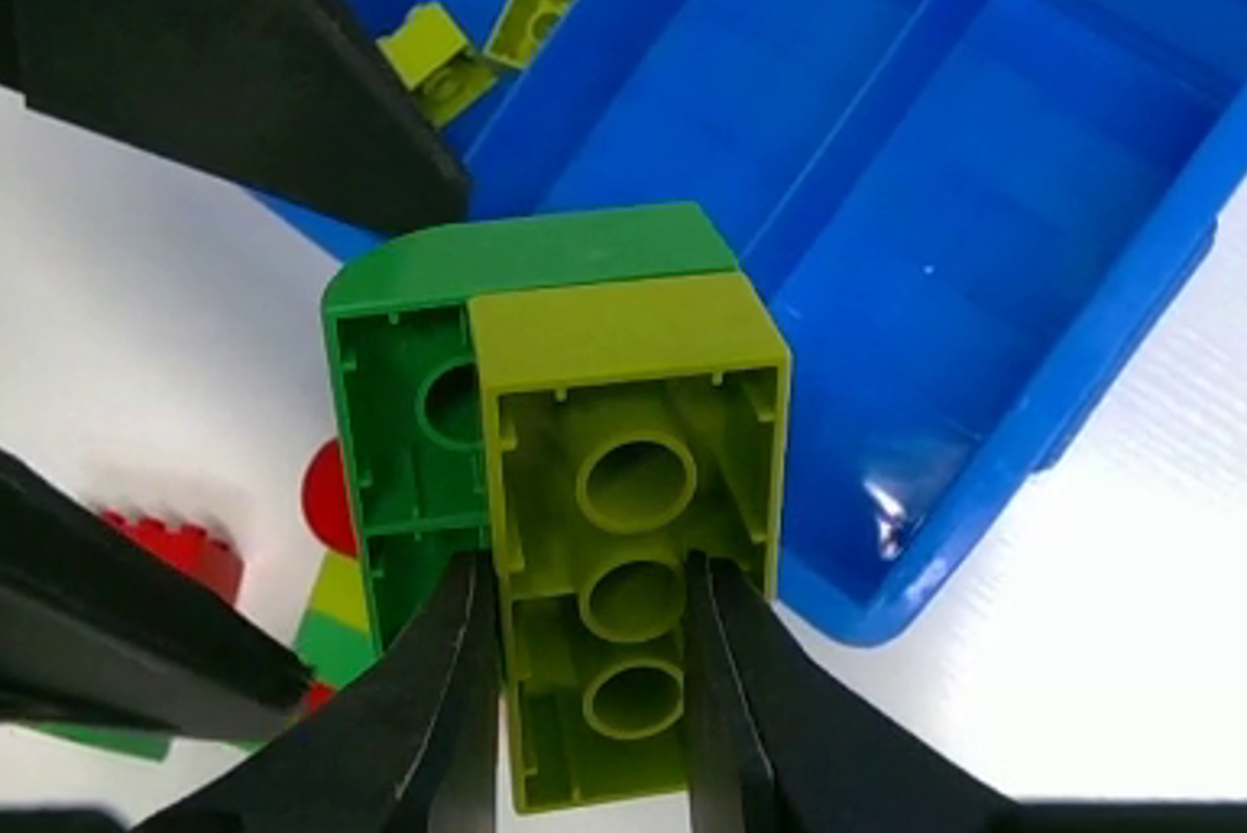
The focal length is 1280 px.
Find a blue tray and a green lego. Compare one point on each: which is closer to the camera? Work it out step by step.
Blue tray: pixel (966, 63), depth ≈ 39.1 cm
Green lego: pixel (636, 397), depth ≈ 13.3 cm
Comparison: 13.3 < 39.1
Closer to the camera: green lego
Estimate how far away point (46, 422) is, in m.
0.46
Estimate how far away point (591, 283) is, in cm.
14.1
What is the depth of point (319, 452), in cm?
39.6
